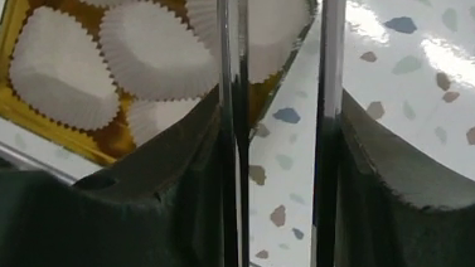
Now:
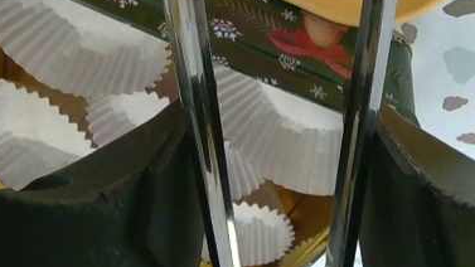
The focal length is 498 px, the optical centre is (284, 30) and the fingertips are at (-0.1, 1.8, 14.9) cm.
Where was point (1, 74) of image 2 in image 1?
[43, 2]
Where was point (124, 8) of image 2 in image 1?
out of view
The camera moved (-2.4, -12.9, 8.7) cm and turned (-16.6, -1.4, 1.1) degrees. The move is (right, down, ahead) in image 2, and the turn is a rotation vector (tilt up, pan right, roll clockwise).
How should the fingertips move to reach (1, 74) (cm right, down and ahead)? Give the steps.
Match in image 1: (43, 2)
Lens distortion: small
Corrected for the turn = (43, 2) rotated by (16.6, 1.4, -1.1) degrees = (42, -143)
Shift in y = -143 - 74 = -217 px
Pixels from centre = -143 - 30 = -173 px
Depth = (focal length * move down - pixels from centre * move ahead) / shift = (498 * (-12.9) - (-173) * 8.7) / (-217) = (-6424.2 - (-1505.1)) / (-217) = -4919.1 / (-217) = 22.7 cm
Right of the camera ≈ -13.1 cm
Down from the camera ≈ 2.0 cm
Offset = (right, down, depth) - fingertips = (-13.1, 2.0, 22.7) - (-0.1, 1.8, 14.9) = (-13.0, 0.2, 7.8) cm
Is that point where the fingertips would close? no
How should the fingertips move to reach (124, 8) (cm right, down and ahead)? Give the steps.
Match in image 1: out of view, so can't triangulate
Depth ≈ 15.2 cm
Right of the camera = (x - centre x) * depth / focal length = (124 - 284) * 15.2 / 498 = -4.9 cm
Down from the camera = (y - centre y) * depth / focal length = (8 - 30) * 15.2 / 498 = -0.7 cm
Offset = (right, down, depth) - fingertips = (-4.9, -0.7, 15.2) - (-0.1, 1.8, 14.9) = (-4.8, -2.5, 0.3) cm
Is that point where the fingertips would close? no
